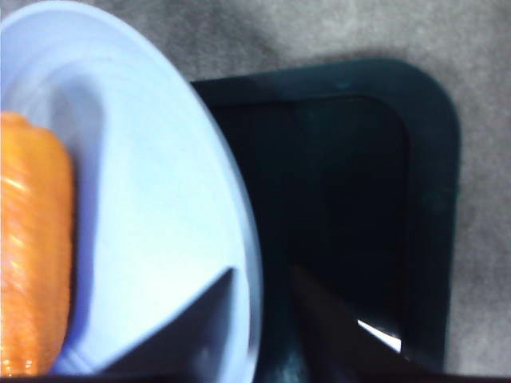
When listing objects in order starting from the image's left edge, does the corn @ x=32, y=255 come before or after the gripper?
before
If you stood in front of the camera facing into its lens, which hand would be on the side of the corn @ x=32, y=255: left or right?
right
